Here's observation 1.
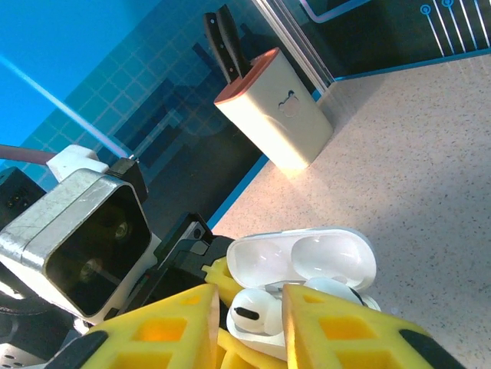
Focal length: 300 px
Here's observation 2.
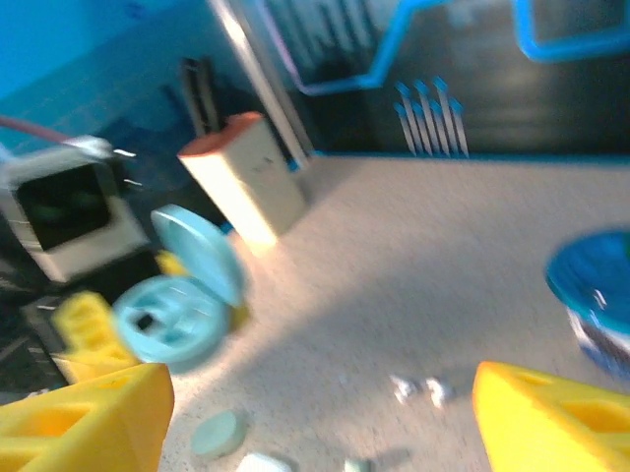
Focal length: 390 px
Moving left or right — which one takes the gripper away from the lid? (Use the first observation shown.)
Left.
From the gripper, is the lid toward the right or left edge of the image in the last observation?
Left.
